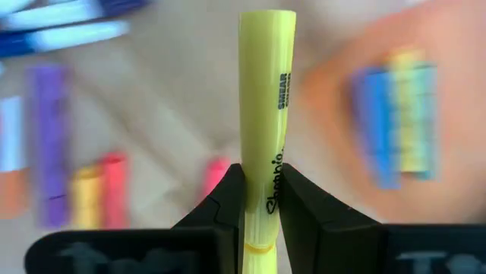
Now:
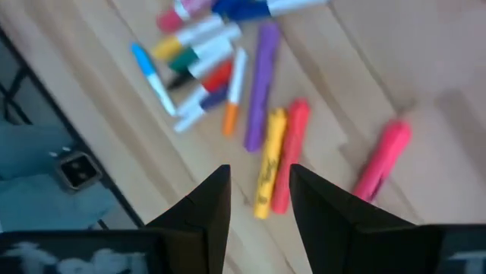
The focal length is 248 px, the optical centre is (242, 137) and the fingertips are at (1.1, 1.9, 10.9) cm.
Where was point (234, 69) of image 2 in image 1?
[3, 126]
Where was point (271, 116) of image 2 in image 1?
[77, 178]
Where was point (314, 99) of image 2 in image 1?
[129, 148]
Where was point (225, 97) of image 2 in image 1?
out of view
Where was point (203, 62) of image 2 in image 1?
out of view
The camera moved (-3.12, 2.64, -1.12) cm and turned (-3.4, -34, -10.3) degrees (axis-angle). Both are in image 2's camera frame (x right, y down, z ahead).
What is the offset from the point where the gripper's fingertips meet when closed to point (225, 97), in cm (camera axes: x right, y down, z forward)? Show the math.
In image 1: out of view, so can't triangulate
Depth ≈ 25.7 cm
Right of the camera = (x - centre x) × depth / focal length = (225 - 242) × 25.7 / 248 = -1.8 cm
Down from the camera = (y - centre y) × depth / focal length = (97 - 137) × 25.7 / 248 = -4.1 cm
Offset = (right, down, depth) - fingertips = (-1.8, -4.1, 25.7) - (1.1, 1.9, 10.9) = (-2.9, -6.0, 14.8) cm
Between the fingers? no
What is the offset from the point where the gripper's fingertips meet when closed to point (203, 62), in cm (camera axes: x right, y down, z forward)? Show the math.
In image 1: out of view, so can't triangulate
Depth ≈ 25.0 cm
Right of the camera = (x - centre x) × depth / focal length = (203 - 242) × 25.0 / 248 = -3.9 cm
Down from the camera = (y - centre y) × depth / focal length = (62 - 137) × 25.0 / 248 = -7.6 cm
Offset = (right, down, depth) - fingertips = (-3.9, -7.6, 25.0) - (1.1, 1.9, 10.9) = (-5.0, -9.5, 14.1) cm
Between the fingers? no
